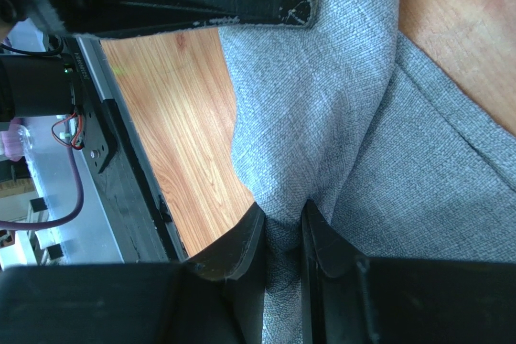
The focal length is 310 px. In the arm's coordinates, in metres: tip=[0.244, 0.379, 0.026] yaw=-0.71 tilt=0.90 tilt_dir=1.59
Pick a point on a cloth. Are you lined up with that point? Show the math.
Cloth: pixel (364, 137)
Going straight down, the gripper lands at: (300, 198)
Gap right in the image ≈ 0.037 m
Gap up in the image ≈ 0.036 m
Image right, in the arm's axes = (cos(yaw), sin(yaw)) = (cos(-0.71), sin(-0.71)) = (0.758, -0.652)
Image up, in the arm's axes = (-sin(yaw), cos(yaw)) = (0.652, 0.758)
Move = gap right × image right + gap up × image up = 0.037 × (0.758, -0.652) + 0.036 × (0.652, 0.758) = (0.052, 0.003) m
Target = tip + move = (0.244, 0.379) + (0.052, 0.003) = (0.296, 0.382) m
Length of the move = √(0.052² + 0.003²) = 0.052 m
Lined up (within 0.02 m)? 0.052 ≥ 0.02, so no
